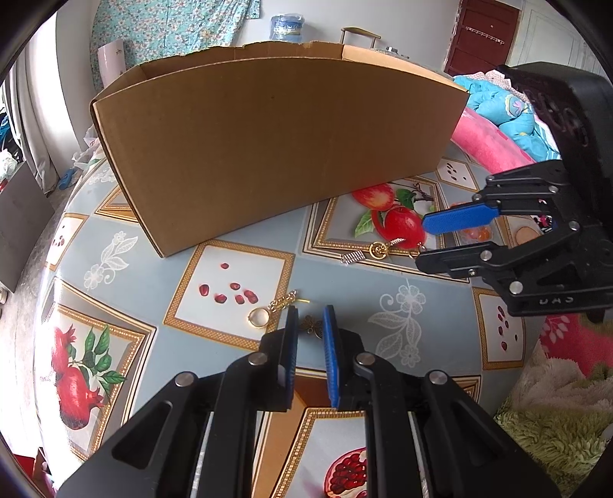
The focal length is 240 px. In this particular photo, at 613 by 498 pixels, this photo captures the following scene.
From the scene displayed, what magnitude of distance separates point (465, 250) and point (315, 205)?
11.5 cm

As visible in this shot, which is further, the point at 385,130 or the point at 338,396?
the point at 385,130

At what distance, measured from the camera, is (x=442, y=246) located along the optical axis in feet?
0.564

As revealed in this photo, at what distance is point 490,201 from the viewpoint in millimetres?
123

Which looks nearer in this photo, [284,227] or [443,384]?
[443,384]

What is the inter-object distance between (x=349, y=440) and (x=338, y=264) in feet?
0.351

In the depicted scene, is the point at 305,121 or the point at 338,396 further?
the point at 305,121

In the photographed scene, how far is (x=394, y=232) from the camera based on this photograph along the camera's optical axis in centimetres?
17.4

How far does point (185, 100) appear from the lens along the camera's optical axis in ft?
0.243

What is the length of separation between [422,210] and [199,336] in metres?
0.203

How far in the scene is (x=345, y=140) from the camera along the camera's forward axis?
140mm

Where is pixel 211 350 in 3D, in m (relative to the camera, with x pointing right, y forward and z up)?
(-0.051, 0.113, -0.050)

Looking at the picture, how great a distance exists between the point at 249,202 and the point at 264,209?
0.57 inches

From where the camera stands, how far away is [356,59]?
245 mm

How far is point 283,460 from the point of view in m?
0.083

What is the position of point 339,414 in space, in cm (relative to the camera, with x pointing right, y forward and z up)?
(1.7, 10.0, -7.9)

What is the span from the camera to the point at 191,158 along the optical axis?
3.91 inches

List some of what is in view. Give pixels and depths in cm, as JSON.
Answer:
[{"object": "box", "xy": [268, 145], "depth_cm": 11.8}, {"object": "tablecloth", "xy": [440, 290], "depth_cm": 14.7}]
